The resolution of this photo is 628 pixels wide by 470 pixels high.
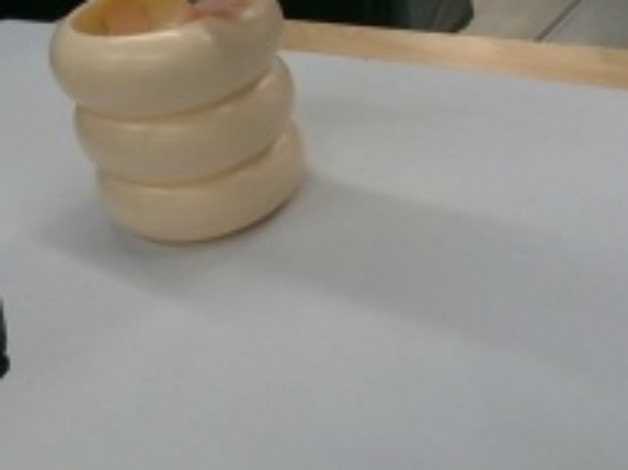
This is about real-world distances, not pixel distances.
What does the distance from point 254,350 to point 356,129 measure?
0.567ft

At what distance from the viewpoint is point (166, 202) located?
313 millimetres

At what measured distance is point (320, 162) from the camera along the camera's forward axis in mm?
374

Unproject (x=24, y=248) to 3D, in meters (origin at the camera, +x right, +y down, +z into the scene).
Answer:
(-0.141, 0.006, 0.345)

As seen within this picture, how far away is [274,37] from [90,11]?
9.1 cm

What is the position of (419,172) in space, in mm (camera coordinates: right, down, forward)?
(52, -31, 354)

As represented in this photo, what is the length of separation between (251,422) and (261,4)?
17.0 cm

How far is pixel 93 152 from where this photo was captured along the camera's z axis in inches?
12.32

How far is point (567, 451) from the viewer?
21.4cm

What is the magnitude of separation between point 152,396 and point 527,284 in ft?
0.479

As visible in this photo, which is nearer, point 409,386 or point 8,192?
point 409,386

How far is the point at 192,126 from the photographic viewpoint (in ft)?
0.964

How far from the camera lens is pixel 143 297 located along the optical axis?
0.991 feet

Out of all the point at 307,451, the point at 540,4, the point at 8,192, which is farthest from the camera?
the point at 540,4

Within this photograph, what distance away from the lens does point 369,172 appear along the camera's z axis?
14.19 inches

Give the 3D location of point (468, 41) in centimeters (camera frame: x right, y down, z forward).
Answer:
(11.5, -14.5, 53.2)

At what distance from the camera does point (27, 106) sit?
19.38 inches

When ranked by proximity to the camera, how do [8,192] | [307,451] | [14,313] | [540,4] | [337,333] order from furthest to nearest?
1. [540,4]
2. [8,192]
3. [14,313]
4. [337,333]
5. [307,451]

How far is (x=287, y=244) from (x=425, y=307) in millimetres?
75

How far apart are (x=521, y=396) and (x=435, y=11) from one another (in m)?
1.954

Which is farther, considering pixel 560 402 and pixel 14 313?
pixel 14 313

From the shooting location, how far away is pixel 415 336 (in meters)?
0.261

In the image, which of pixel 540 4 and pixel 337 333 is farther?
pixel 540 4
